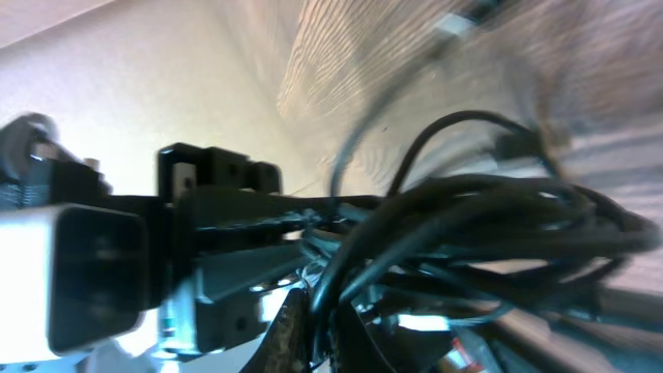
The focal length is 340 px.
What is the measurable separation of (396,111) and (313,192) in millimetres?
664

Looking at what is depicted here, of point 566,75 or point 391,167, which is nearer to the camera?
point 566,75

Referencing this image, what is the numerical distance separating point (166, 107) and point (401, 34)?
0.74 metres

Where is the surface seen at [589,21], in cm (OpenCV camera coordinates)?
(8.9, -5.6, 11.3)

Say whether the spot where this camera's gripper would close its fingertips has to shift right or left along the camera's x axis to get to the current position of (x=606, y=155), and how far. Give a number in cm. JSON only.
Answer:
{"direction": "right", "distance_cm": 11.2}

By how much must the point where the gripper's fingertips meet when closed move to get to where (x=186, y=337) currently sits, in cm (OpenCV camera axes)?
(-5.8, 2.8, 4.2)

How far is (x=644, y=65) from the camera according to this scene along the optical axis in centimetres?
10.7

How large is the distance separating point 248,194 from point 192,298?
49 millimetres

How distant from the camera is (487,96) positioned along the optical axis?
6.90 inches

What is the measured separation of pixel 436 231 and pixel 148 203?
11.8 centimetres

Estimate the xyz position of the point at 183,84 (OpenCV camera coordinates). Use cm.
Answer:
(-34.8, -24.2, 80.4)

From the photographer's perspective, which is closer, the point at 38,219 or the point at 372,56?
the point at 38,219

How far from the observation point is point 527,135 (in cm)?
16.5

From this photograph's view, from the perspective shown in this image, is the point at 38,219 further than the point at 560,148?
No

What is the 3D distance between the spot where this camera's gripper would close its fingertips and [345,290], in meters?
0.01

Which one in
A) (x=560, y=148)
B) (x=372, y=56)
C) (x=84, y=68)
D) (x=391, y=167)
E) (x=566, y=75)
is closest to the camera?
(x=566, y=75)

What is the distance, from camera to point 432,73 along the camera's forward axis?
20.5 centimetres

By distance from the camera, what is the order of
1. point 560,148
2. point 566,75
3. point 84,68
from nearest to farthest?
point 566,75 < point 560,148 < point 84,68

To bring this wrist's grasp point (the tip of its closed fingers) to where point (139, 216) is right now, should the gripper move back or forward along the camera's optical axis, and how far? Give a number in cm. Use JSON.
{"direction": "forward", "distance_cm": 3.5}

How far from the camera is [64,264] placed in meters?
0.10

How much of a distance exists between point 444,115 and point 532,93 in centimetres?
7.1

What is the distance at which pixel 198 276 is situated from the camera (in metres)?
0.14

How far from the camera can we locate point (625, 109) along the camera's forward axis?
0.12 m

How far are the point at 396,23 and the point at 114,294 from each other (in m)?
0.20

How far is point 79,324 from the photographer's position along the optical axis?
97 mm

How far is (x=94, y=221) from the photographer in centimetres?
10.7

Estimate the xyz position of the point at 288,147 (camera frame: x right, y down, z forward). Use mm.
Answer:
(-107, -100, 900)
